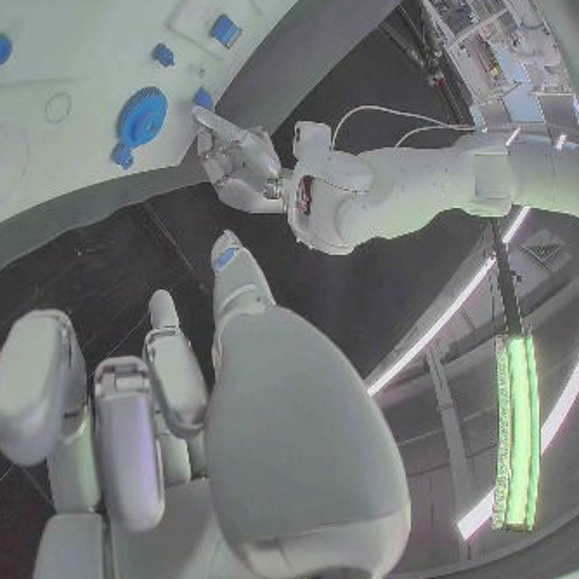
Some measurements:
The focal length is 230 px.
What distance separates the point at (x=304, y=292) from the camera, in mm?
1137 mm

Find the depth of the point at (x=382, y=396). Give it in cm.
294.2 cm

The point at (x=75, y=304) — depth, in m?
0.549 m

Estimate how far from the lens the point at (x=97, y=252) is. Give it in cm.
66.3 cm

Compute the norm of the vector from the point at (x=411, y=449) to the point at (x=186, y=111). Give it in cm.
319.0 cm

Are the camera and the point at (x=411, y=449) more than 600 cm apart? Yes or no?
no

